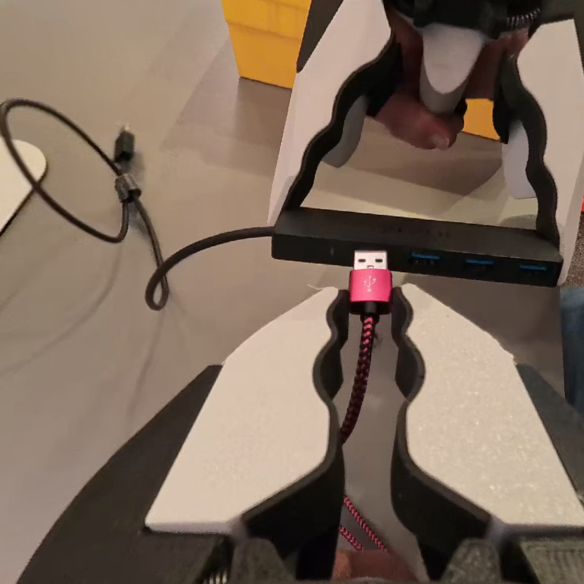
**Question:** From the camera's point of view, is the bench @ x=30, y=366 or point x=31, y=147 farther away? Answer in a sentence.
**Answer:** From the camera's viewpoint, the farther of point x=31, y=147 and the bench @ x=30, y=366 is point x=31, y=147.

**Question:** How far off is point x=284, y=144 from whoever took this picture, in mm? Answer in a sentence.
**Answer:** In this image, the depth of point x=284, y=144 is roughly 183 mm.

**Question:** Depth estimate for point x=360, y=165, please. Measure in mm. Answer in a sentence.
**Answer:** Looking through the camera, point x=360, y=165 is about 384 mm away.

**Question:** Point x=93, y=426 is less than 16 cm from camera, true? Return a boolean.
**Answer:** false

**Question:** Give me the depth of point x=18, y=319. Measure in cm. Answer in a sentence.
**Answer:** The distance from the camera to point x=18, y=319 is 30.4 cm.

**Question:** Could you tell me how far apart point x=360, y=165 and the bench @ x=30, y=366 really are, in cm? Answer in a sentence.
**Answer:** distance from point x=360, y=165 to the bench @ x=30, y=366 is roughly 28.8 cm

